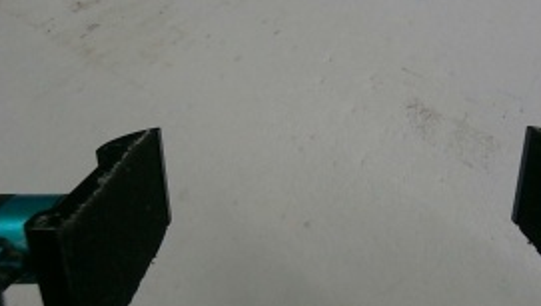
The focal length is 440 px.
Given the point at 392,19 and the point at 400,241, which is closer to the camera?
the point at 400,241

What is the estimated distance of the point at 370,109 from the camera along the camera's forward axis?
23.0 centimetres

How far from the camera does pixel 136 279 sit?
0.280ft

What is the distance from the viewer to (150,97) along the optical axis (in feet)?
0.828

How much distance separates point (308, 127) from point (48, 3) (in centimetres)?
22.8

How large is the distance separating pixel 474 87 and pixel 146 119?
7.13 inches

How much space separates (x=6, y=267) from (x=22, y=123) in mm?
208

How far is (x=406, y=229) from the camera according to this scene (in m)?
0.187

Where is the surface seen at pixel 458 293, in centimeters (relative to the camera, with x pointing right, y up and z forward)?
(7.4, -5.5, 16.9)

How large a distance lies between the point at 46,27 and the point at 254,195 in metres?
0.207

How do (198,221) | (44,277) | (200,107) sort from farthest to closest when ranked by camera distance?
1. (200,107)
2. (198,221)
3. (44,277)

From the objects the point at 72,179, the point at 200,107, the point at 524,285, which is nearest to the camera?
the point at 524,285

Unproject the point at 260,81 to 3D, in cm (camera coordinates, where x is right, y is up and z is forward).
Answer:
(-0.5, 4.2, 25.1)

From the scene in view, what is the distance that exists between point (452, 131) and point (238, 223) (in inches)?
4.56

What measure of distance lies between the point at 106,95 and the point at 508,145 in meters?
0.220

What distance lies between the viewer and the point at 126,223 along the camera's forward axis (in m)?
0.082

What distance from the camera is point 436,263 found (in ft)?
0.581

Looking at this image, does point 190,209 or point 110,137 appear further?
point 110,137

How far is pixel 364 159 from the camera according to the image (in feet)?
0.693

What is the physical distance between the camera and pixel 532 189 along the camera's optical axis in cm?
9.1

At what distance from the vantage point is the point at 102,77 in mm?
267

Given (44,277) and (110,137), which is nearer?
(44,277)

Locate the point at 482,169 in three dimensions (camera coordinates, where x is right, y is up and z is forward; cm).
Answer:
(10.0, -0.8, 20.1)
